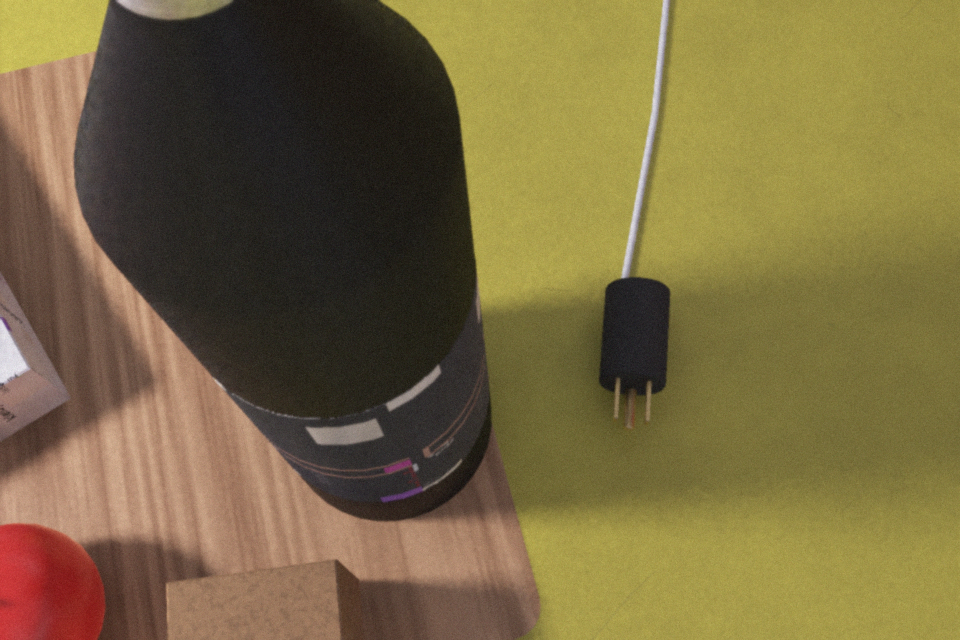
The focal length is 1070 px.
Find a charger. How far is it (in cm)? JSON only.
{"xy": [634, 343], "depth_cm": 43.4}
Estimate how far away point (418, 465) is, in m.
0.371
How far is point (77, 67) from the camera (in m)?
0.530
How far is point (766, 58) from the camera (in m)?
0.516
